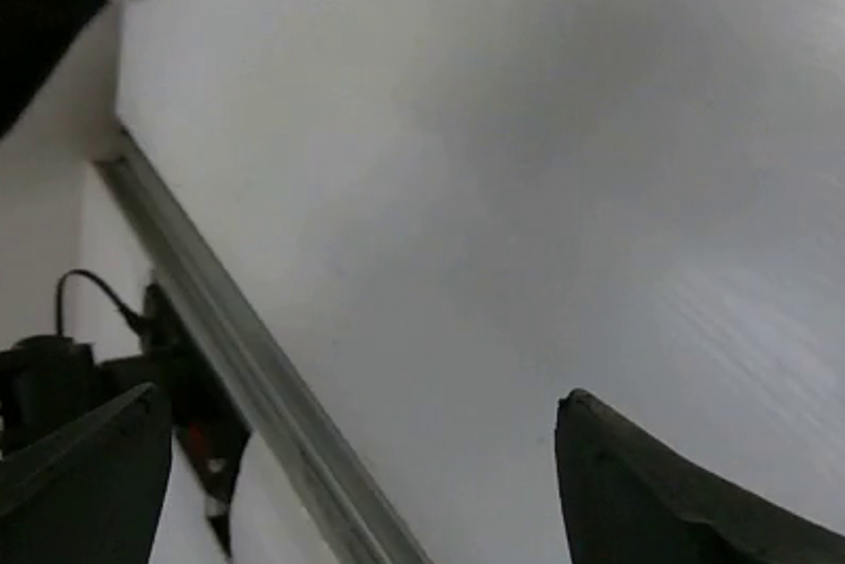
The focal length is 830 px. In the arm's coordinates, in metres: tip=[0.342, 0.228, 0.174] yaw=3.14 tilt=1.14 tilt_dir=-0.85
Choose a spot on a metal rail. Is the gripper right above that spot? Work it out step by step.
Metal rail: pixel (282, 410)
Spot straight below the gripper: (823, 328)
Gap right in the picture ≈ -0.353 m
Gap up in the picture ≈ -0.101 m
Picture right, in the arm's axes = (cos(yaw), sin(yaw)) = (cos(3.14), sin(3.14)) = (-1.000, 0.002)
Picture up, in the arm's axes = (-sin(yaw), cos(yaw)) = (-0.002, -1.000)
Move = gap right * picture right + gap up * picture up = -0.353 * (-1.000, 0.002) + (-0.101) * (-0.002, -1.000) = (0.353, 0.100) m
Goal = tip + move = (0.342, 0.228) + (0.353, 0.100) = (0.695, 0.328) m
Distance to move = sqrt(0.353^2 + 0.100^2) = 0.367 m
Lined up (within 0.02 m)? 0.367 >= 0.02, so no
